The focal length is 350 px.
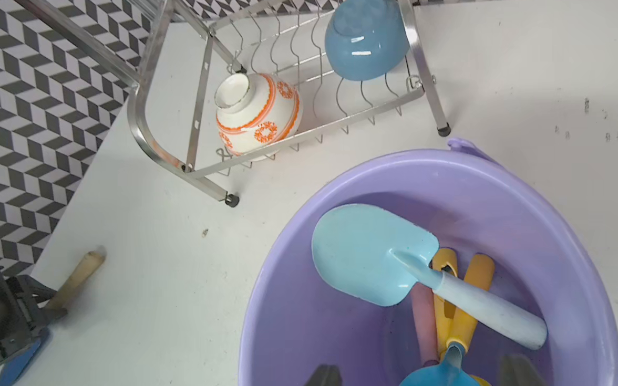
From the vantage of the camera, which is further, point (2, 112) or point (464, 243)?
point (2, 112)

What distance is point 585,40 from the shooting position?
0.34 meters

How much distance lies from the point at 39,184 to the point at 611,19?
2.976 ft

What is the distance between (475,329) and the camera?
30.1 centimetres

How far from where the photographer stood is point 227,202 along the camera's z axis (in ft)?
1.71

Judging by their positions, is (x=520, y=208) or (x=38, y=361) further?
(x=38, y=361)

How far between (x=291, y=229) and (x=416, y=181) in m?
0.09

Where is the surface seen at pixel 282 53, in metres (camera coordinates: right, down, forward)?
(-0.036, -0.214, 0.596)

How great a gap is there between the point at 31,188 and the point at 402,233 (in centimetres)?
70.1

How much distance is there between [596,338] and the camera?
0.14 meters

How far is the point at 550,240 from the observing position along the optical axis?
0.17 m

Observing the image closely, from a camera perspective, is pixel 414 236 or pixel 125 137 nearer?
pixel 414 236

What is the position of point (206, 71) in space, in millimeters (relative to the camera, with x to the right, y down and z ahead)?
(-133, -159, 533)

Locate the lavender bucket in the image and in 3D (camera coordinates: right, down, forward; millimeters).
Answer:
(291, 280), at (-8, 55, 252)

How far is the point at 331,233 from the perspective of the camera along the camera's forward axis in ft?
0.82

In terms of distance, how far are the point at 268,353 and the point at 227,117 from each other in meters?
0.28

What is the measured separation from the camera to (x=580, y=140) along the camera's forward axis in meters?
0.32

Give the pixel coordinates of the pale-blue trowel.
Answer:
(368, 252)

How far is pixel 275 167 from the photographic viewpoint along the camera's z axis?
0.51 metres

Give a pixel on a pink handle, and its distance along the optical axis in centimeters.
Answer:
[424, 323], 29.8 centimeters
